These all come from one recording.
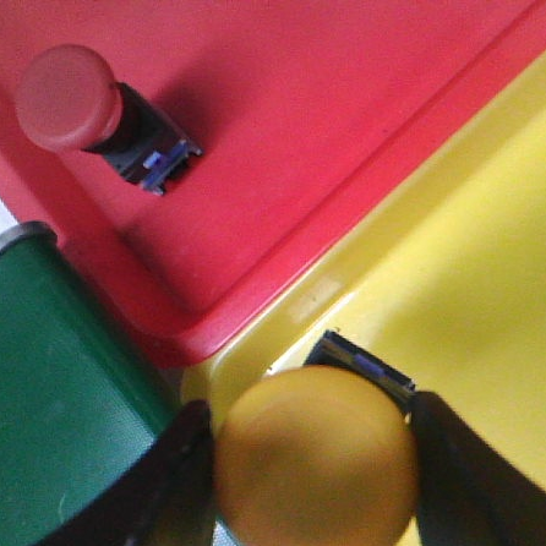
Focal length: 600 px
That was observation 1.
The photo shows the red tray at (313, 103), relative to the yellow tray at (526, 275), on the left.
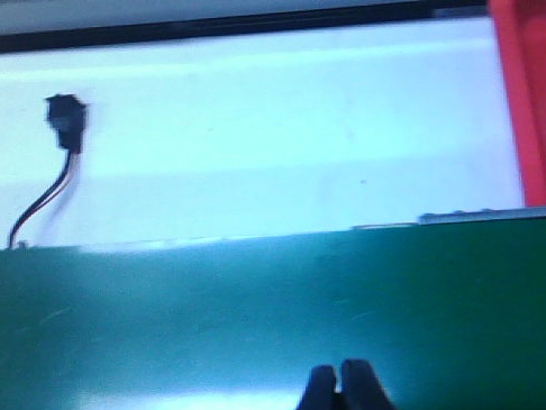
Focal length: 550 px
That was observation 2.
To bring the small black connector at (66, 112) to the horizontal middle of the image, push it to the right.
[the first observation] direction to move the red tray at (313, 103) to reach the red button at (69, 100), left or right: left
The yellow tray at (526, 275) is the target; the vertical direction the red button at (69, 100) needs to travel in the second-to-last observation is down.
